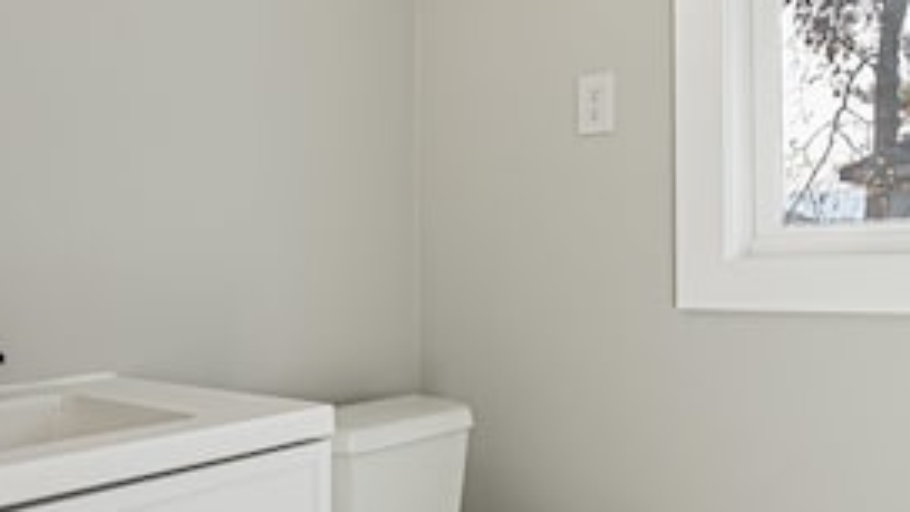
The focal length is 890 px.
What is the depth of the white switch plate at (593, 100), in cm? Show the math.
Opposite edges: (595, 71), (595, 136)
Physical size ≈ 13.0 cm
Apparent size = 136 − 71 = 65 px
Depth = focal length × physical size ÷ apparent size = 890 × 13.0 ÷ 65 = 178.0 cm
